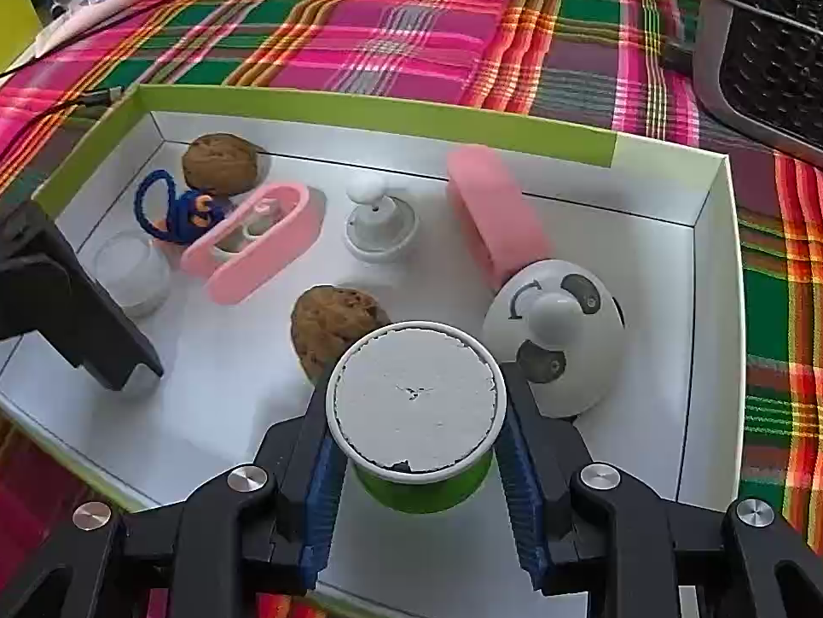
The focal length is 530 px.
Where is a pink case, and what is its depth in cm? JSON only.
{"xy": [237, 276], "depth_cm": 16.4}
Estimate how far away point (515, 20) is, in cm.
26.9
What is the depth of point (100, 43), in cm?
33.1
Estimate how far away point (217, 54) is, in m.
0.282
